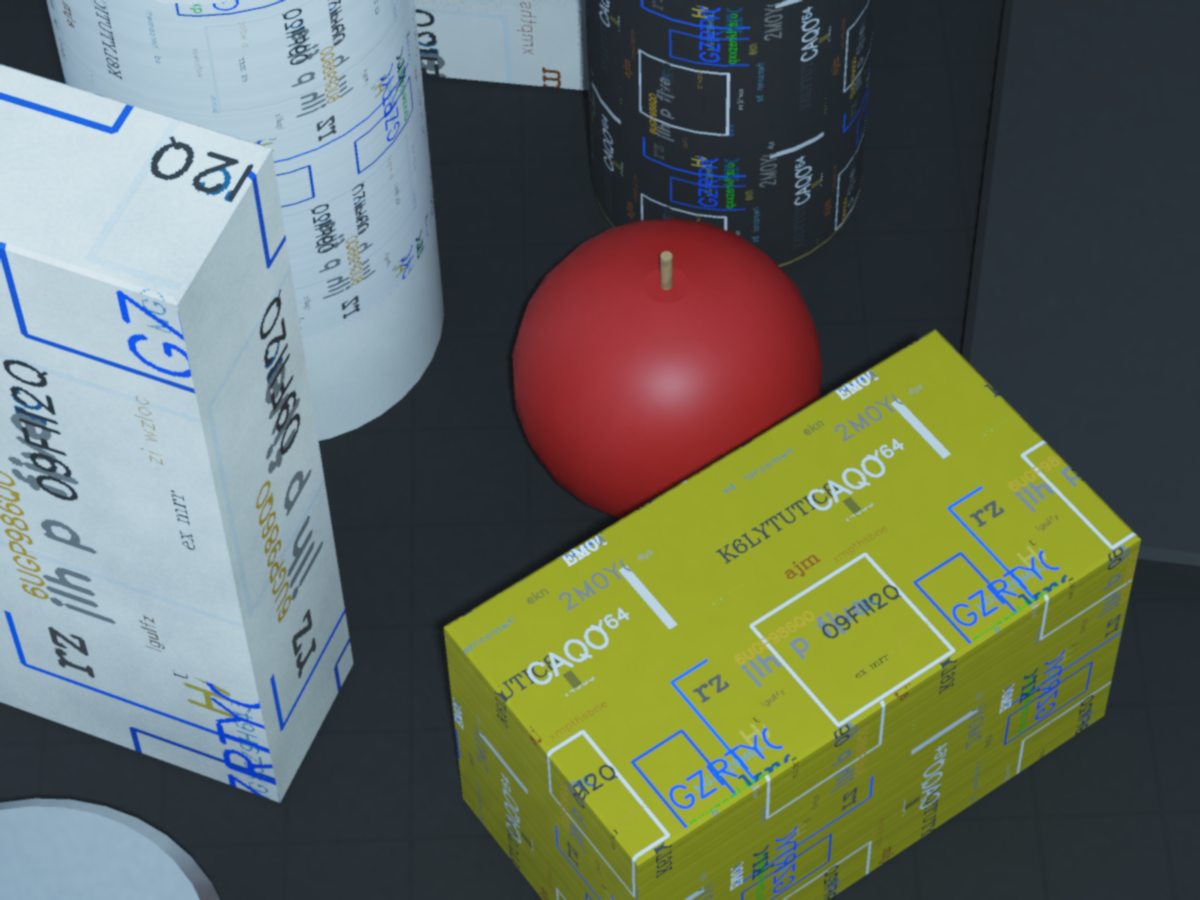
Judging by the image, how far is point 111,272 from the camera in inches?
22.19

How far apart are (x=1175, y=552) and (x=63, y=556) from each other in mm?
245

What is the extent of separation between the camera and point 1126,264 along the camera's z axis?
0.769 meters

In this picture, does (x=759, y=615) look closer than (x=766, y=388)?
Yes

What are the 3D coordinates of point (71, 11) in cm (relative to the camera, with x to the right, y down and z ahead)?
(-10.6, -8.8, 65.6)

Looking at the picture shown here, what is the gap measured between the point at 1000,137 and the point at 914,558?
174 mm

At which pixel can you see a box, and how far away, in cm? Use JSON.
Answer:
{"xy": [796, 650], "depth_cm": 64.1}

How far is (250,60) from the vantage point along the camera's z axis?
65.1 cm

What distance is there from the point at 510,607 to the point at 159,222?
4.76 inches

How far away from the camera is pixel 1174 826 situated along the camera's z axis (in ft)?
2.289

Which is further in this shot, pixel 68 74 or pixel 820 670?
pixel 68 74

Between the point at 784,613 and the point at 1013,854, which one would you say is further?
the point at 1013,854

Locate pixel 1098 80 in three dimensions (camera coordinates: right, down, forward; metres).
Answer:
(0.122, -0.091, 0.802)

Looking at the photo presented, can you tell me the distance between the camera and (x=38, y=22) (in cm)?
83.6

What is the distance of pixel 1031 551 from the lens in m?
0.653

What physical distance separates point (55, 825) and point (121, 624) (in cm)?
4.3

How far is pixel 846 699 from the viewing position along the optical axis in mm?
634

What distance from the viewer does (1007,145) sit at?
79.1cm
